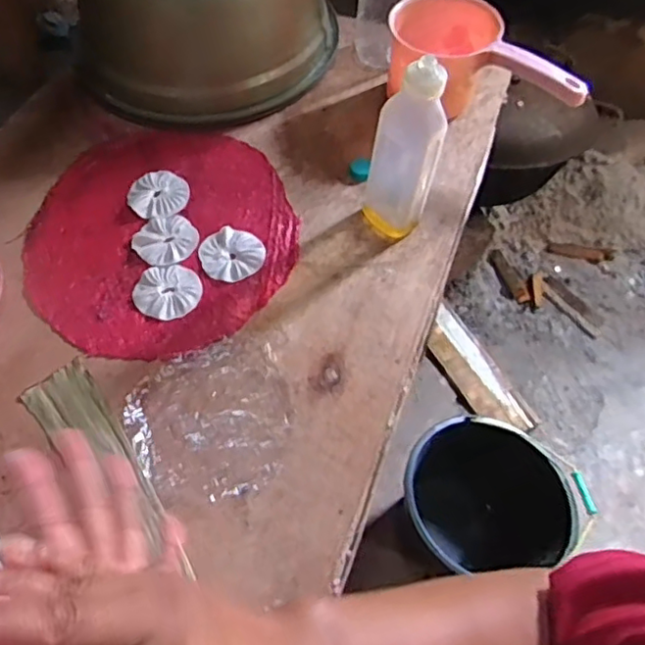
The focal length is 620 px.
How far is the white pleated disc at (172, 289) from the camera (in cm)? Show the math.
Opposite edges: (132, 293), (202, 293)
Physical size ≈ 8.2 cm
Size in pixels = 202 − 132 = 70 px
Depth = focal length × physical size ÷ size in pixels = 620 × 8.2 ÷ 70 = 72.6 cm
